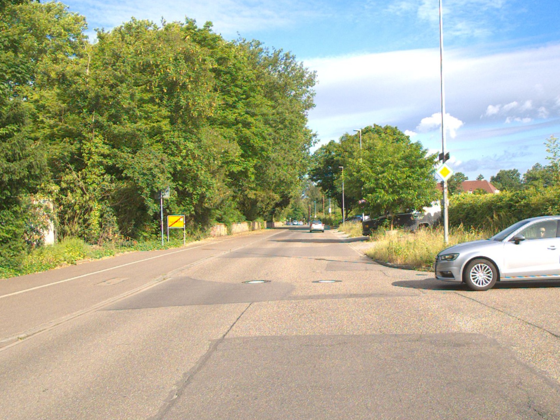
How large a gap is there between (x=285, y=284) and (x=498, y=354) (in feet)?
30.7

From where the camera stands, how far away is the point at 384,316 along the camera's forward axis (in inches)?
370

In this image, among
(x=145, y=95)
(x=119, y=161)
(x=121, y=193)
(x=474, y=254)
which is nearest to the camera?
(x=474, y=254)

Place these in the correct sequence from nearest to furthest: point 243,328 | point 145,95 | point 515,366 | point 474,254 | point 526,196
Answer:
1. point 515,366
2. point 243,328
3. point 474,254
4. point 526,196
5. point 145,95

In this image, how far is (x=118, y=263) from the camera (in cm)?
2336

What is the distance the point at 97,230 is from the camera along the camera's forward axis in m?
34.6

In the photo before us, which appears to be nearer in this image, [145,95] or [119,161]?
[119,161]

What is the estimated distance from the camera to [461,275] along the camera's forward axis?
12525mm

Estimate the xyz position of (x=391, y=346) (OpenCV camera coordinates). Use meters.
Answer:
(1.24, 1.45, 7.02)

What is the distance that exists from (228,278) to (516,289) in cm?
834

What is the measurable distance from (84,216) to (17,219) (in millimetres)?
14659

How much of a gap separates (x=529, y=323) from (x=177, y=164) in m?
33.5

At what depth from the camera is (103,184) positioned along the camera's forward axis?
34409 millimetres

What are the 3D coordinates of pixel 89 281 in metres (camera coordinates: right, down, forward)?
(-5.08, 1.82, 17.24)

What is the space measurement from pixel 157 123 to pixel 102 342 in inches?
1300

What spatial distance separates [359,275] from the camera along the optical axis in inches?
692

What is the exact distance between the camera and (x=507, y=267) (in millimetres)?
12354

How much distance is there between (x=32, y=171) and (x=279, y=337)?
45.1 ft

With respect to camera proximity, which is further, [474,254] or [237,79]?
[237,79]

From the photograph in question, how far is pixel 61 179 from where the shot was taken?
35.1 m

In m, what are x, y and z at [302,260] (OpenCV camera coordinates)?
(0.85, 1.84, 24.20)

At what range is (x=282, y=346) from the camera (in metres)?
7.26

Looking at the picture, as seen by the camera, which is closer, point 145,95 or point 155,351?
point 155,351
